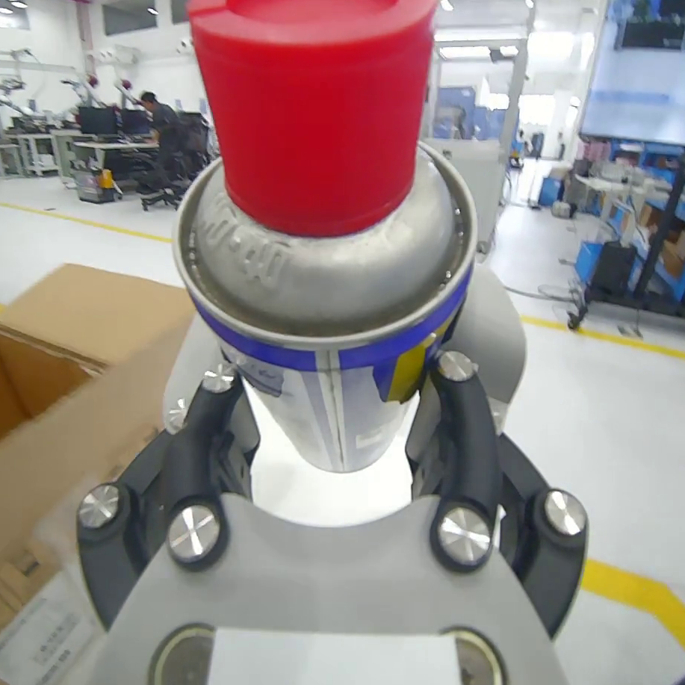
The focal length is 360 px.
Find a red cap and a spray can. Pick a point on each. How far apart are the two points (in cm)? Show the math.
Red cap: at (314, 55), depth ≈ 4.0 cm
Spray can: at (324, 252), depth ≈ 5.8 cm
Offset across the image ≈ 2.1 cm
Depth offset = 5.8 − 4.0 = 1.8 cm
Total distance = √(offset across the image² + depth offset²) = √(2.1² + 1.8²) = 2.8 cm
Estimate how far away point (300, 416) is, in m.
0.091
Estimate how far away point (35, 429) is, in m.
0.194
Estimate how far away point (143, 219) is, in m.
3.753
